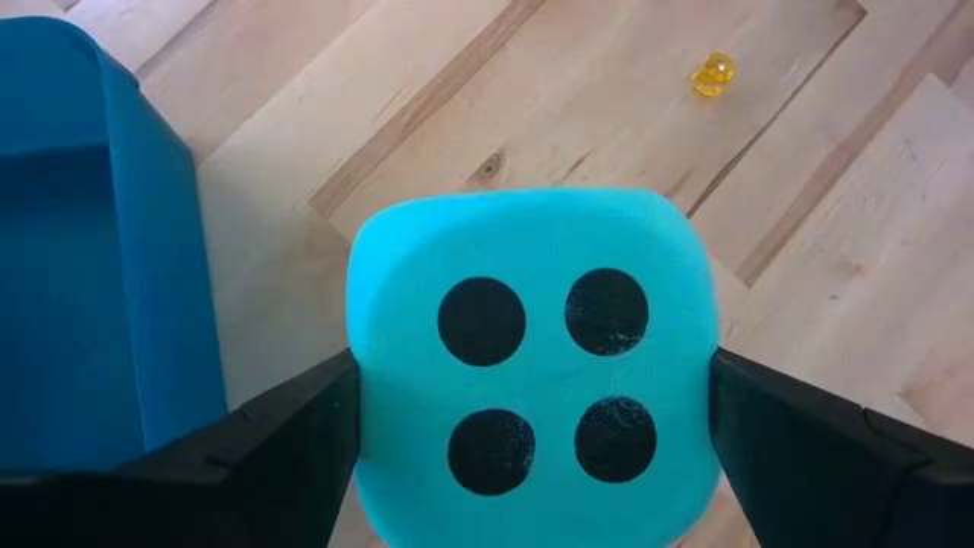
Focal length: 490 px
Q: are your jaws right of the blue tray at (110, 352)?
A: Yes.
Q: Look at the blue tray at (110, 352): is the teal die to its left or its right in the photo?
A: right
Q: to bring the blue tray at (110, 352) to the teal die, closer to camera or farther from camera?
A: closer
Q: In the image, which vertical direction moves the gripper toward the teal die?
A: up
